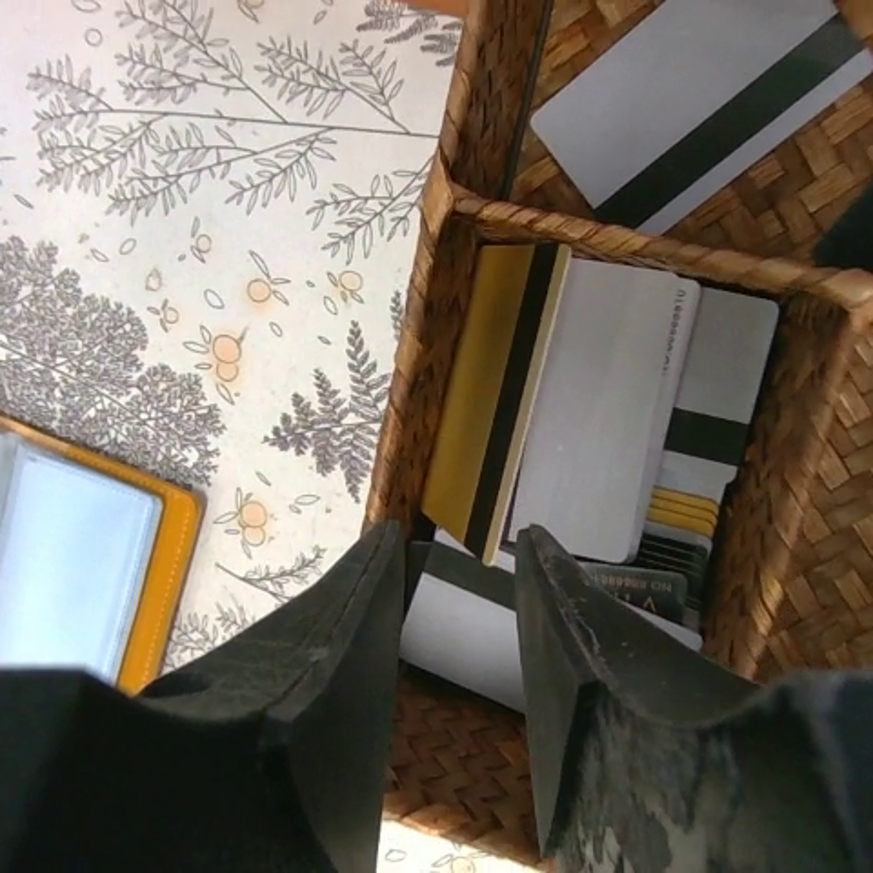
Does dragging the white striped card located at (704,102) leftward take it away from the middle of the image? no
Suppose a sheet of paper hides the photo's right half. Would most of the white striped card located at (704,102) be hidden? yes
